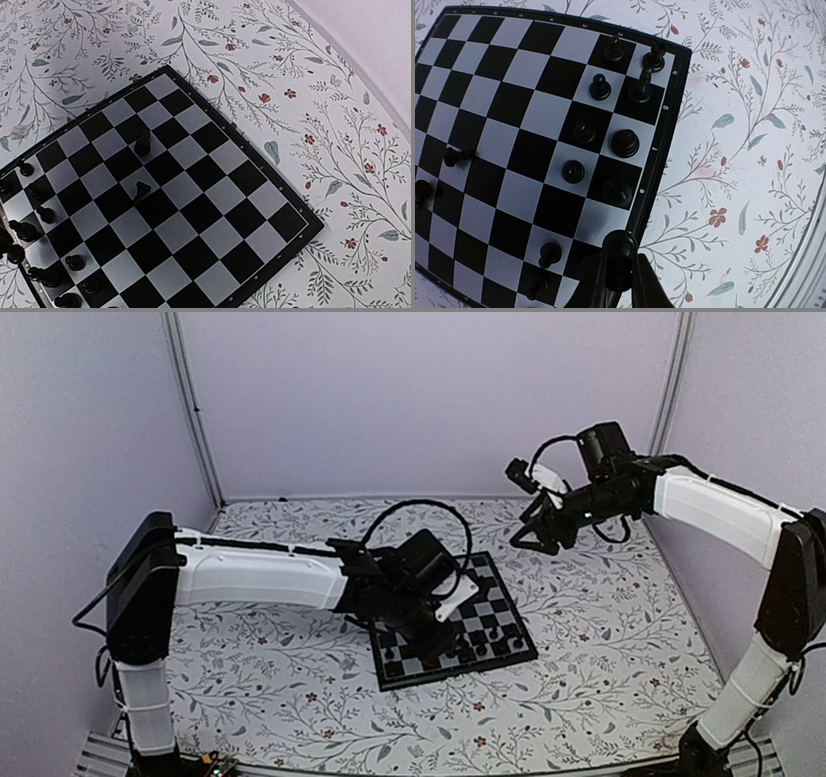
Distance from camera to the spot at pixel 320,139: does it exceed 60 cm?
no
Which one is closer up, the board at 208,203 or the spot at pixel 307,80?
the board at 208,203
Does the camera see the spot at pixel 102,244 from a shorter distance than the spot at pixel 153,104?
yes
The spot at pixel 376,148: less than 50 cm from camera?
yes
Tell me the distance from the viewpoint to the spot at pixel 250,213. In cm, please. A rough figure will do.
30 cm
